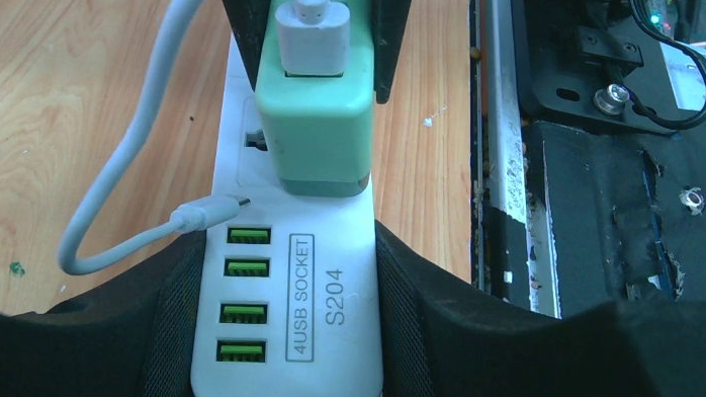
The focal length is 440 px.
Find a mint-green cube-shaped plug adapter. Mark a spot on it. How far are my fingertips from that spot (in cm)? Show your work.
Where the fingertips would meet: pixel (293, 226), depth ≈ 14.9 cm
Mint-green cube-shaped plug adapter: pixel (314, 108), depth ≈ 9.1 cm
Ahead = object depth − fingertip depth = 9.1 − 14.9 = -5.8 cm
Right of the fingertips ≈ 0.4 cm
Down from the fingertips ≈ -3.1 cm
Distance = √(ahead² + right² + down²) = √((-5.8)² + 0.4² + (-3.1)²) = 6.6 cm
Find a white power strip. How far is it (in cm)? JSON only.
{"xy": [307, 365], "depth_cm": 10.9}
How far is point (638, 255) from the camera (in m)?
0.167
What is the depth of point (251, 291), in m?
0.117
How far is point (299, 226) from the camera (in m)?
0.125
